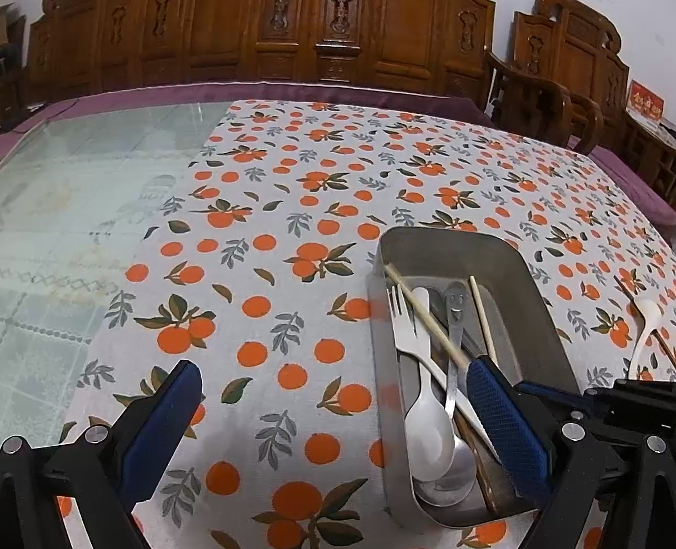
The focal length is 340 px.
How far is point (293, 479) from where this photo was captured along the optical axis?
172mm

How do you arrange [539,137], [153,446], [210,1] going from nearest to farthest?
[153,446] → [539,137] → [210,1]

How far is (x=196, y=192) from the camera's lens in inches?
14.09

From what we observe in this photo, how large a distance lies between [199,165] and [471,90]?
1162 millimetres

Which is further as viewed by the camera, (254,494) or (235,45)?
(235,45)

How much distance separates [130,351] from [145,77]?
133.6 cm

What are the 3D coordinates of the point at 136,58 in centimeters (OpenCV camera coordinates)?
(-81.4, -86.8, 99.6)

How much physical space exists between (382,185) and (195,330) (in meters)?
0.274

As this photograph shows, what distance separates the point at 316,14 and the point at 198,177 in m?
1.022

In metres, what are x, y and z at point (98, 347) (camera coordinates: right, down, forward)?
(-0.182, 0.057, 0.209)

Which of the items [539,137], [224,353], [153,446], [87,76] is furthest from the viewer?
[87,76]

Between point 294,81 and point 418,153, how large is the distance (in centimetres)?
86.3

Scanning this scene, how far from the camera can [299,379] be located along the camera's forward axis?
0.220 m

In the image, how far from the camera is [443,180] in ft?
1.412

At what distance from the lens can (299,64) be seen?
1072mm

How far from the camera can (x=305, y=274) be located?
0.287 metres

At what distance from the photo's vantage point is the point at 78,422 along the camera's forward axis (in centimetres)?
16.7

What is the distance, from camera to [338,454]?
0.612 ft

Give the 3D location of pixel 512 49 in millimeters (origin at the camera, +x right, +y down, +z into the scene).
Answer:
(722, -919, 1045)

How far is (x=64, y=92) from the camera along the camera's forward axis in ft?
3.314

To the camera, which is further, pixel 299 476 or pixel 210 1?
pixel 210 1

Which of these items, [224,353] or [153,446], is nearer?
[153,446]

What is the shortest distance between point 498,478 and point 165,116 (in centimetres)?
69.7
